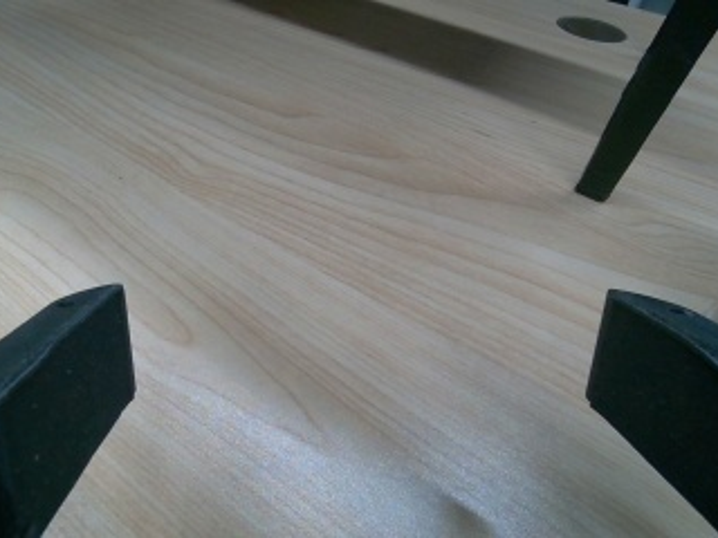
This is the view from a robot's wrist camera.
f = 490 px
Operator: In this picture, how far from the camera is pixel (512, 290)? Roughly is fine.
Robot: Approx. 144 millimetres.
Operator: In this picture, how far from the camera is pixel (86, 507)? Roughly is fine.
Robot: Approx. 86 millimetres.
Operator: In this picture, how far from the camera is pixel (162, 254)? Roughly is fine.
Robot: Approx. 132 millimetres.
